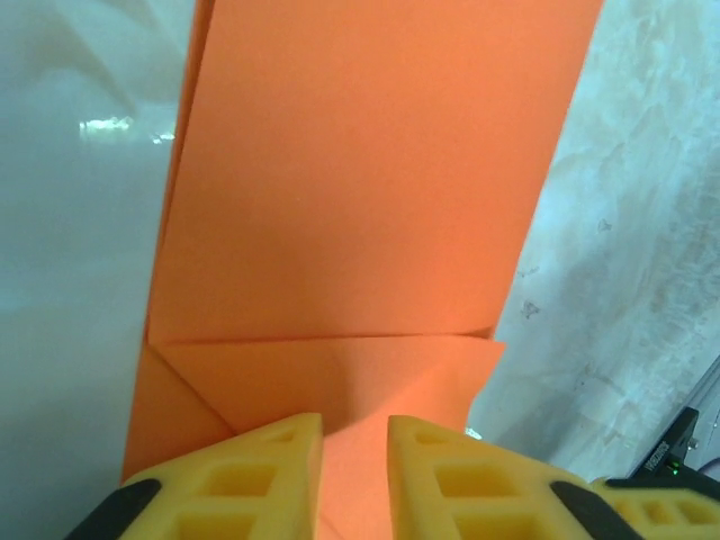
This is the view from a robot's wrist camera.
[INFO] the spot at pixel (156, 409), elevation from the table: 0.0 inches
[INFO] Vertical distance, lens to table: 2.6 inches
